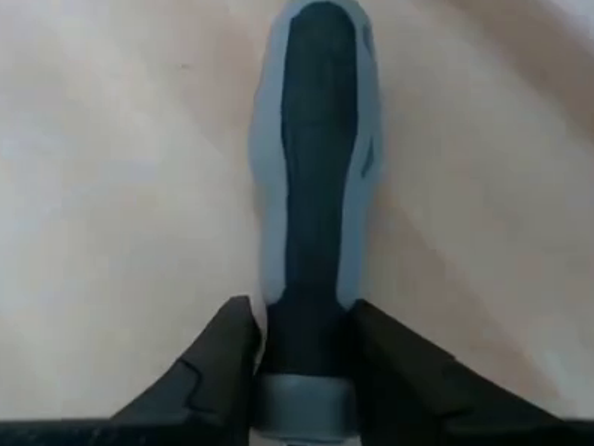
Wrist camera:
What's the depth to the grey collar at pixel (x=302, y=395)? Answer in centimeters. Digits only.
8.2
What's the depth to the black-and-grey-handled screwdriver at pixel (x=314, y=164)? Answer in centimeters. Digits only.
9.2
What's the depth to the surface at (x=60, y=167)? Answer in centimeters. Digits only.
11.7
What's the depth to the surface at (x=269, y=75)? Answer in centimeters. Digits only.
9.9
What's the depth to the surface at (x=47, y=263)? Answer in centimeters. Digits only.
10.8
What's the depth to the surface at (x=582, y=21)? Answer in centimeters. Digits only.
15.2
